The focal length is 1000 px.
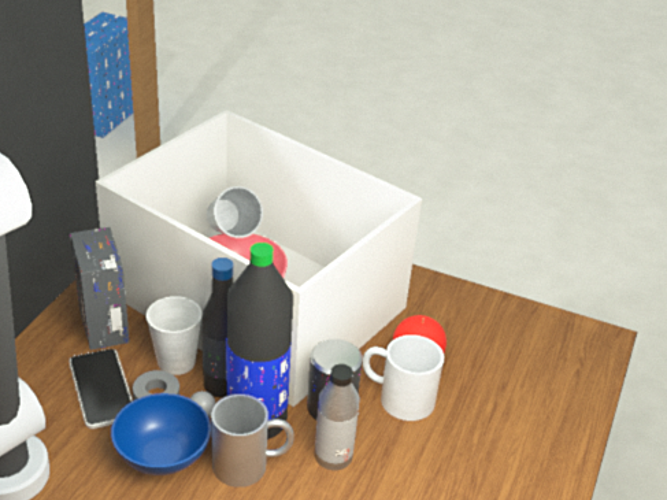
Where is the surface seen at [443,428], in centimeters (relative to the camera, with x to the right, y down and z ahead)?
(16.0, 26.0, 145.6)

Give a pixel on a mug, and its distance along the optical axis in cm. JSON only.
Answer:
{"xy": [248, 450], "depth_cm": 130.1}

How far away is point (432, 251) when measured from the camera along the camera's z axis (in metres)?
2.926

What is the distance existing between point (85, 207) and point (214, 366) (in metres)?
0.656

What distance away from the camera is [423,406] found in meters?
1.451

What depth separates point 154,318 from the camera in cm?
148.9

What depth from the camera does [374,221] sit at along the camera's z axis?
1607mm

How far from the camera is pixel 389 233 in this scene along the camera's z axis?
149.1 centimetres

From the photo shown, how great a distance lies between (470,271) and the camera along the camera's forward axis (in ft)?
9.384

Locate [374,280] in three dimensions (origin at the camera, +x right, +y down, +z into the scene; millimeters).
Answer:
(62, 46, 1517)

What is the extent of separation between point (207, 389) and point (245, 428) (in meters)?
0.127

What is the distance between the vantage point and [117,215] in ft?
4.990

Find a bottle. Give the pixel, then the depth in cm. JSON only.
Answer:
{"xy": [260, 334], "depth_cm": 128.7}

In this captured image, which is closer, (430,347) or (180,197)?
(430,347)

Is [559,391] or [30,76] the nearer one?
[559,391]

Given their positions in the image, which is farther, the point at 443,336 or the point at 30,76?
the point at 30,76

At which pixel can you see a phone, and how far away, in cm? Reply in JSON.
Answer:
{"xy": [100, 386], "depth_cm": 146.2}

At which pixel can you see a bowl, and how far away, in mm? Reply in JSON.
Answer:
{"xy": [160, 433], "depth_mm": 1403}

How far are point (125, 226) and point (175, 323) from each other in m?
0.169

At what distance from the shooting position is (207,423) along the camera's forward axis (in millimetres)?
1369

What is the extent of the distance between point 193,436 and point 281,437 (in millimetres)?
126
